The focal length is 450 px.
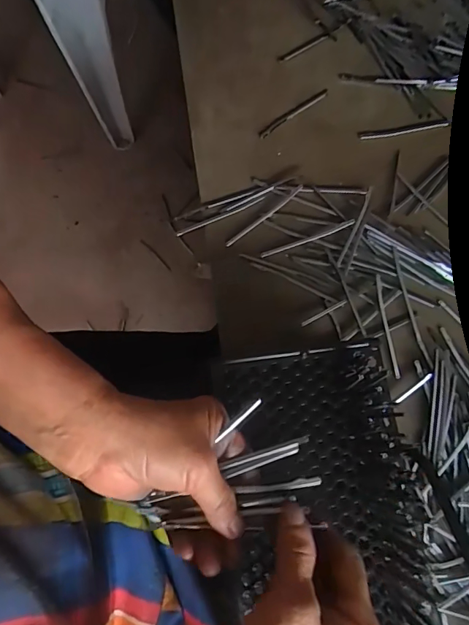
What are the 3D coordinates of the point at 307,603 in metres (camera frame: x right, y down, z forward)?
(0.040, 0.159, 0.246)

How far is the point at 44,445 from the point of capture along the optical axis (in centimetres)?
26.1

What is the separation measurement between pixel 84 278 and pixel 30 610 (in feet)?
2.88

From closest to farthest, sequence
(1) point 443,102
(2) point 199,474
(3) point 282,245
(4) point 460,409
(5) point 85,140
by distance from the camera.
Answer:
(2) point 199,474
(4) point 460,409
(3) point 282,245
(1) point 443,102
(5) point 85,140

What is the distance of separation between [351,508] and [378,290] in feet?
0.74

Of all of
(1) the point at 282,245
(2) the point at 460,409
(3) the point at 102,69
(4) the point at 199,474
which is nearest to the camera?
(4) the point at 199,474

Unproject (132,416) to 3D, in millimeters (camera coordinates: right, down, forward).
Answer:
(-59, 60, 260)

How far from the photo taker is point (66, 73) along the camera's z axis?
108.9 cm

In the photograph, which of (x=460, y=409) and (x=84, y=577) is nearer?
(x=84, y=577)

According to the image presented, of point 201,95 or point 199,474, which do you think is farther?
point 201,95

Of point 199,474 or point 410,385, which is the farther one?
point 410,385

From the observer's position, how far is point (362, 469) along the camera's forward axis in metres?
0.35

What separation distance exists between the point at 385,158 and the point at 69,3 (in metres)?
0.60

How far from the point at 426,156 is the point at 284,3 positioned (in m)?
0.27

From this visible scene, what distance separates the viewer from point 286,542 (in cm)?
27.2

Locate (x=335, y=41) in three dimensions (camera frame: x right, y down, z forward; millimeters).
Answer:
(127, -341, 565)

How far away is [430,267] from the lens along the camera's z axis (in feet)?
1.58

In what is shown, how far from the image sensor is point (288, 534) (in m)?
0.27

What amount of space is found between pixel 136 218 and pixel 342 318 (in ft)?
2.32

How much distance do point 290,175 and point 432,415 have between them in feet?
0.97

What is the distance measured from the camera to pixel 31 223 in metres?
1.06

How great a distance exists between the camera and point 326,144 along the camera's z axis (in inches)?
20.43

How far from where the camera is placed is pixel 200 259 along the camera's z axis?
101.5cm
